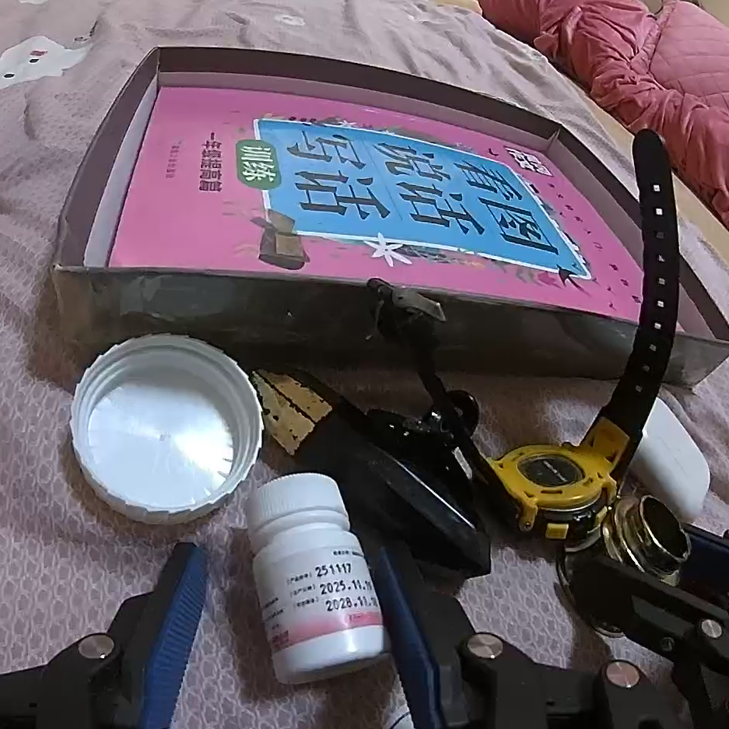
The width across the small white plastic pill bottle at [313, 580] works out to 25 millimeters.
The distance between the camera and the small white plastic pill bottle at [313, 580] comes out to 97 millimeters.
